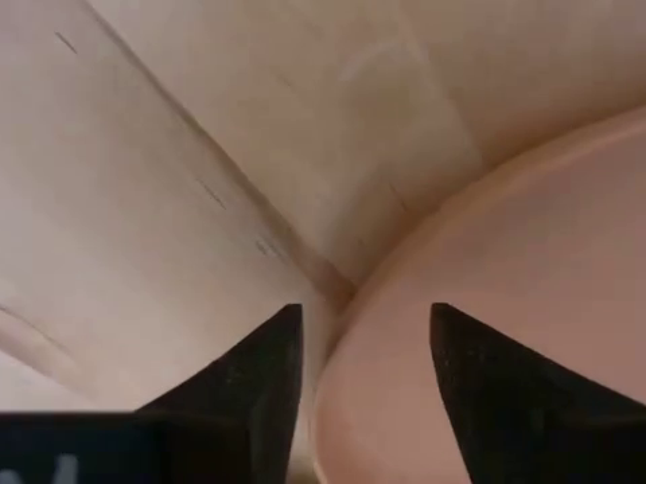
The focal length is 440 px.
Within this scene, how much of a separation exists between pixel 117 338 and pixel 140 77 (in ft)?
0.275

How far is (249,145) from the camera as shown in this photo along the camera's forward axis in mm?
106

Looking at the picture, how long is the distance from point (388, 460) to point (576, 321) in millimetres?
84

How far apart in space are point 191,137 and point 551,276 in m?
0.098

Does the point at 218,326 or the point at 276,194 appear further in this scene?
the point at 218,326

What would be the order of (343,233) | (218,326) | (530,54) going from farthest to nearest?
1. (218,326)
2. (343,233)
3. (530,54)

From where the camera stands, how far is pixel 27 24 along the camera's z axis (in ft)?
0.289

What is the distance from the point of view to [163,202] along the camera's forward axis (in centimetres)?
11.4

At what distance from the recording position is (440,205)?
11.3 cm

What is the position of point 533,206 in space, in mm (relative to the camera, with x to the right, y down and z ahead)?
(50, -8, 102)

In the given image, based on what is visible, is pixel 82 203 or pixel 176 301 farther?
pixel 176 301

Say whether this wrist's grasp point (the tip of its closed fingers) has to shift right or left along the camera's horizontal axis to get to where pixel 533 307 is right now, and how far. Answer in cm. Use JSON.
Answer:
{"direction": "right", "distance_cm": 4.6}

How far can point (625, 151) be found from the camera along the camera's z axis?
94 mm

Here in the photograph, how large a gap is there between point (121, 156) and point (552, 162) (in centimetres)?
9.9

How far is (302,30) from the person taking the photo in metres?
0.092

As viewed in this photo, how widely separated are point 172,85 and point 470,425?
95mm

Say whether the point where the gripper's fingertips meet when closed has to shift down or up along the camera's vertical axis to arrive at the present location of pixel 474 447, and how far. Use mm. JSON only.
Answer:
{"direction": "down", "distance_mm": 20}

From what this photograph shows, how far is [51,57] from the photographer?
9.2 centimetres

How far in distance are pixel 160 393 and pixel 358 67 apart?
128 mm

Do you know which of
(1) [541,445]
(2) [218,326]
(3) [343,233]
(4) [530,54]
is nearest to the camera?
(1) [541,445]

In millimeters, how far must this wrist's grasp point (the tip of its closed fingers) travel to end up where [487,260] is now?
33

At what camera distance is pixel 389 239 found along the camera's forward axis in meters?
0.118

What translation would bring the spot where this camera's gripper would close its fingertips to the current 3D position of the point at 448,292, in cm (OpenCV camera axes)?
(2.1, -0.6, 0.8)

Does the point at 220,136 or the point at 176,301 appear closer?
the point at 220,136

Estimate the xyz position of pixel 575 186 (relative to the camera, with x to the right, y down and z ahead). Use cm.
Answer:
(5.8, -1.3, 9.9)

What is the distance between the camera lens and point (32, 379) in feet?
0.486

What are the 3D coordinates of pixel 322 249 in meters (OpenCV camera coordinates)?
(0.000, 0.002, 0.119)
